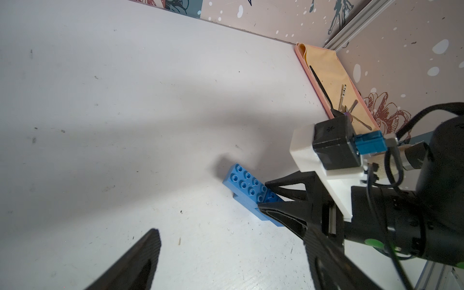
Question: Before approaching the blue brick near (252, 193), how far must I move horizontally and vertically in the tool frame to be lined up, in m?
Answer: right: 0.030 and down: 0.080

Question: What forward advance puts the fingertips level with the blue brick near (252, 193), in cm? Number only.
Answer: 11.5

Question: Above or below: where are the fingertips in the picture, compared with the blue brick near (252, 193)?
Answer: below

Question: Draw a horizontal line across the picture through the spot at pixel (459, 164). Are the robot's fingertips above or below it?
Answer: below

